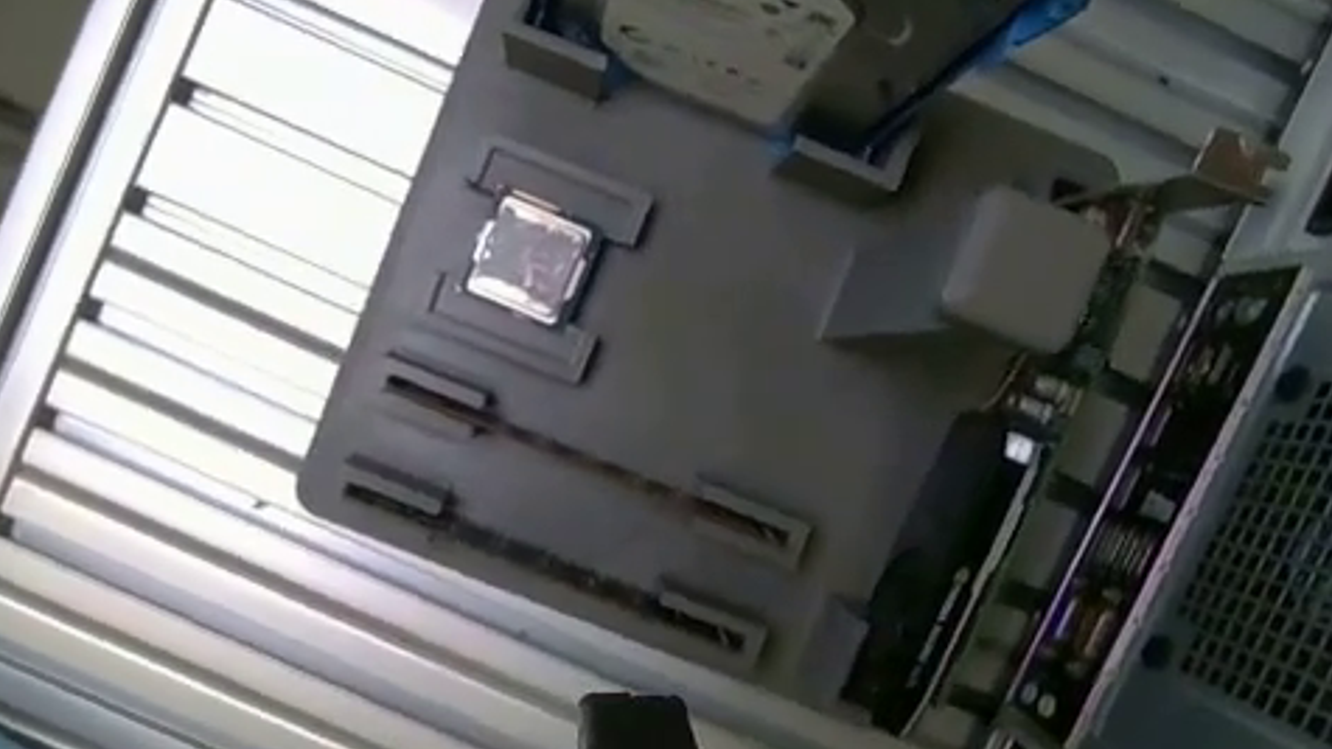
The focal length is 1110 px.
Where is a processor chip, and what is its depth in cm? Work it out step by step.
Pixel: (531, 259)
Edges: (507, 310), (553, 207)
Span in the image = √((553 - 507)² + (310 - 207)²) = 113 px
Actual span ≈ 3.5 cm
Depth = focal length × actual span / span in the image = 1110 × 3.5 / 113 = 34.4 cm
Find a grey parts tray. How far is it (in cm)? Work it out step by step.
Pixel: (593, 408)
Edges: (590, 620), (774, 150)
Span in the image = √((774 - 590)² + (620 - 150)²) = 505 px
Actual span ≈ 16.6 cm
Depth = focal length × actual span / span in the image = 1110 × 16.6 / 505 = 36.5 cm
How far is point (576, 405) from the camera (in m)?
0.365
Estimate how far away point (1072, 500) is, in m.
0.377
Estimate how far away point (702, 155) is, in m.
0.361
